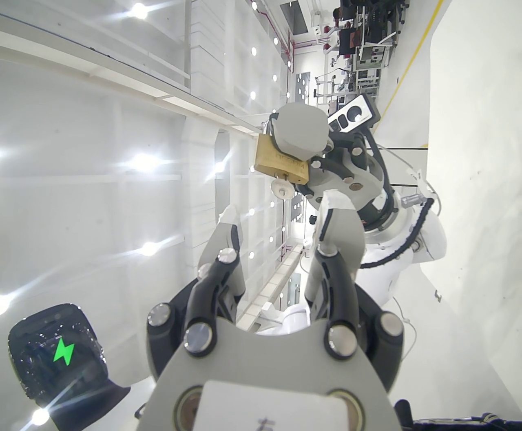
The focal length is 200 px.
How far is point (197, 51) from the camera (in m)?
3.478
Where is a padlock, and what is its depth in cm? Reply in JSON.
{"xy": [277, 161], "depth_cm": 16.6}
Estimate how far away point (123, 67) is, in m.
2.178
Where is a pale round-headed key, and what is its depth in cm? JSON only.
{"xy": [283, 189], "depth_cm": 17.9}
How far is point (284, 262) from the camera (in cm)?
707.1
